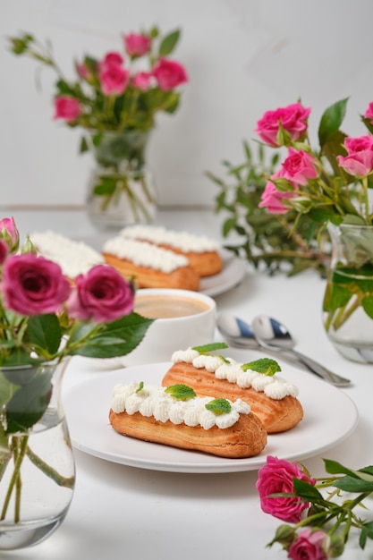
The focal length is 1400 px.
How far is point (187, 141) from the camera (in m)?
2.010
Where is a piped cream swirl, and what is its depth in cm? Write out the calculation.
Location: (173, 406)
Opposite edges: (114, 397), (248, 413)
Apparent size = √((248 - 114)² + (413 - 397)²) = 135 px
Actual size ≈ 9.5 cm
Depth = focal length × actual size / apparent size = 1400 × 9.5 / 135 = 98.5 cm
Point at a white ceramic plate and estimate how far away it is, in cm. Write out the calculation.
Location: (158, 457)
Opposite edges: (70, 425), (354, 425)
Apparent size = 354 - 70 = 284 px
Actual size ≈ 20.6 cm
Depth = focal length × actual size / apparent size = 1400 × 20.6 / 284 = 101.5 cm
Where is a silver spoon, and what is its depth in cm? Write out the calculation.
Location: (250, 342)
Opposite edges: (216, 320), (349, 382)
Apparent size = √((349 - 216)² + (382 - 320)²) = 147 px
Actual size ≈ 13.4 cm
Depth = focal length × actual size / apparent size = 1400 × 13.4 / 147 = 127.6 cm
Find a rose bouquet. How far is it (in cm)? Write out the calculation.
Location: (116, 108)
Opposite edges: (109, 53), (136, 219)
Apparent size = √((136 - 109)² + (219 - 53)²) = 168 px
Actual size ≈ 21.4 cm
Depth = focal length × actual size / apparent size = 1400 × 21.4 / 168 = 178.3 cm
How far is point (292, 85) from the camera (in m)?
1.943
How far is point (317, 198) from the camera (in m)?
1.163
